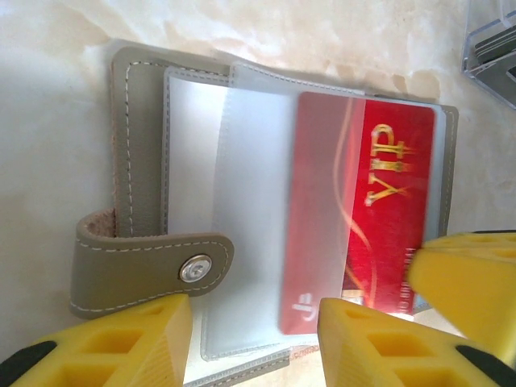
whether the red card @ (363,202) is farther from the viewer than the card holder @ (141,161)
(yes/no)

yes

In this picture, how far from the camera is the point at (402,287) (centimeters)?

12.0 centimeters

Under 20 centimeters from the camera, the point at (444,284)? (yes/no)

yes

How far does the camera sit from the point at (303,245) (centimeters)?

10.8 centimeters

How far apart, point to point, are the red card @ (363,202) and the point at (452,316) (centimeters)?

4.9 centimeters

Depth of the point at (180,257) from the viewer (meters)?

0.081 meters

